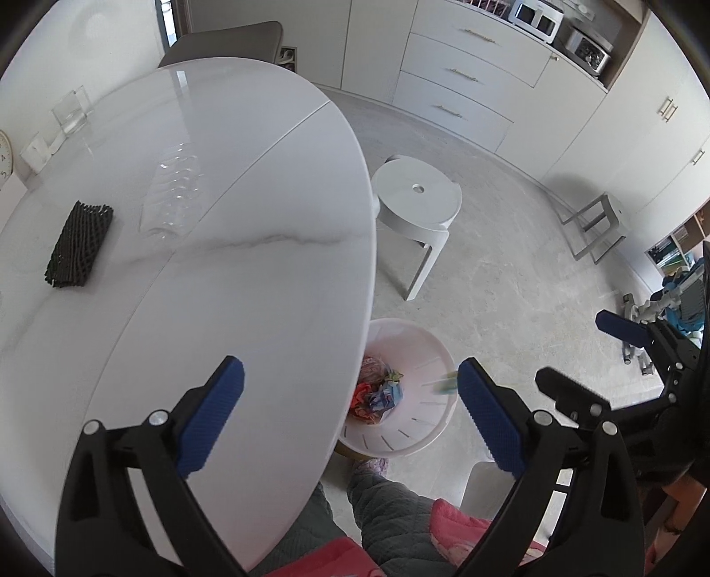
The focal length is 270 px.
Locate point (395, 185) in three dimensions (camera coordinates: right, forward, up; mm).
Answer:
(132, 738, 297)

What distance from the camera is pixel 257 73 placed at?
0.422 metres

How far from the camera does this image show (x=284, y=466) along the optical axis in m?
0.191

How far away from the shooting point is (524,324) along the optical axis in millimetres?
1095

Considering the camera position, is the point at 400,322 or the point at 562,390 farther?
the point at 400,322

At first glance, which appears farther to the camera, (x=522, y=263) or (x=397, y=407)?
(x=522, y=263)

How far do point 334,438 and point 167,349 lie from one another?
0.576 ft

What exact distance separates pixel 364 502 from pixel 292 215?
2.207 feet

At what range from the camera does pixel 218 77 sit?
0.417 m

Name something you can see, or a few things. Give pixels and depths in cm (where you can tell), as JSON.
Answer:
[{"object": "black foam net sleeve", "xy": [80, 244]}, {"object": "worktop", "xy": [249, 284], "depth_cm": 24.9}, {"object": "clear crinkled plastic bottle", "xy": [171, 195]}]

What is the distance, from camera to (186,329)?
0.225 metres

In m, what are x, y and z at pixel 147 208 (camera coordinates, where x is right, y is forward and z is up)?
(-0.202, 0.209, 0.081)

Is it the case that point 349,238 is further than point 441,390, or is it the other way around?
point 441,390

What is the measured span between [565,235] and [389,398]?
1672 mm

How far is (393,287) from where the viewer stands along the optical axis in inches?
42.91

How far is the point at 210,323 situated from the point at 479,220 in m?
1.402

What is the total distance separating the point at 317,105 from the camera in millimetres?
376

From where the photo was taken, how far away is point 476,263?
1.187m
